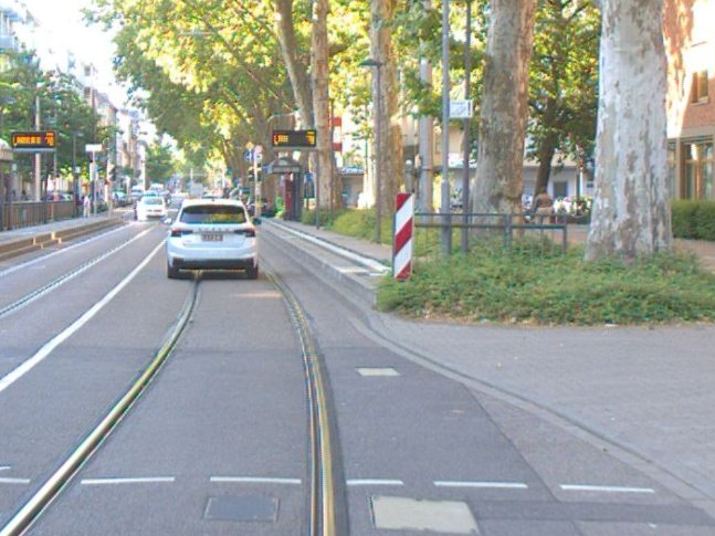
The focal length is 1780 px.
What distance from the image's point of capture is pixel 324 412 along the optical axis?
1313 centimetres

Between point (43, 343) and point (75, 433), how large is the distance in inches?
269

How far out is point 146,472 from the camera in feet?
32.8

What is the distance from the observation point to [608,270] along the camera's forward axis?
71.1ft

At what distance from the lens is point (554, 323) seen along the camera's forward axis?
65.3 ft

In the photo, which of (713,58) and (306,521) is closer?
(306,521)

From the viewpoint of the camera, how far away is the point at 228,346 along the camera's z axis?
18.2m

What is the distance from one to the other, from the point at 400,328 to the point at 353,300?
13.8 feet

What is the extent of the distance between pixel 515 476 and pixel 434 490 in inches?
28.0

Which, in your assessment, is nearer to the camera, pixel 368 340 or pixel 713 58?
pixel 368 340

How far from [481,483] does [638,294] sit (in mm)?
10886

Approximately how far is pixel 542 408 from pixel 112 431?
3483 mm

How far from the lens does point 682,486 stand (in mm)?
10065

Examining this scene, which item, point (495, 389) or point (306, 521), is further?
point (495, 389)

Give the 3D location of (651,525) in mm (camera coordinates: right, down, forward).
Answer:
(1414, 1182, 8809)

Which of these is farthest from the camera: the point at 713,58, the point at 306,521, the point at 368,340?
the point at 713,58

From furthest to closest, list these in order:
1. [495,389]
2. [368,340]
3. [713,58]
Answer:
1. [713,58]
2. [368,340]
3. [495,389]

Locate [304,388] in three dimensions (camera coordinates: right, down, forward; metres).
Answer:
(-0.43, 0.92, 14.47)

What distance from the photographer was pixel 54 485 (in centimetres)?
951

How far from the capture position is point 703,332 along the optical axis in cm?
1916

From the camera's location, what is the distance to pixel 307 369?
1591 centimetres

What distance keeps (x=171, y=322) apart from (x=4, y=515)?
12682 mm

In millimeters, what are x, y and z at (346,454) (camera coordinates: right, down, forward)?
(-72, 1053, 10649)
